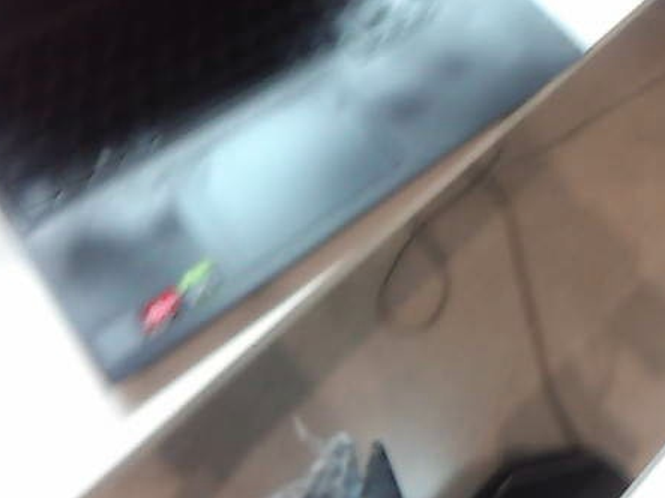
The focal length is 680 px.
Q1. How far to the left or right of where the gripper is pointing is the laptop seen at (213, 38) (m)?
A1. 0.130 meters left

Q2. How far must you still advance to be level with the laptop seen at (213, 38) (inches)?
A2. approximately 14.2 inches

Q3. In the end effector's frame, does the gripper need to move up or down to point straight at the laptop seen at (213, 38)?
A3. down

